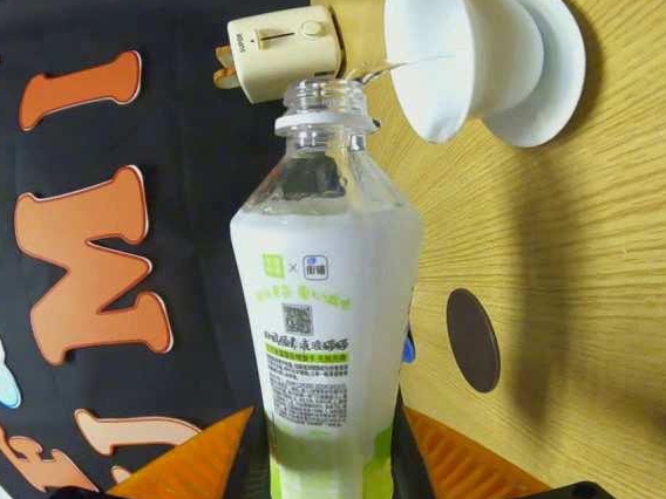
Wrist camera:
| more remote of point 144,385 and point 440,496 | Point 144,385 |
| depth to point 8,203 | 55.0 cm |
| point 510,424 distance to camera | 22.2 cm |
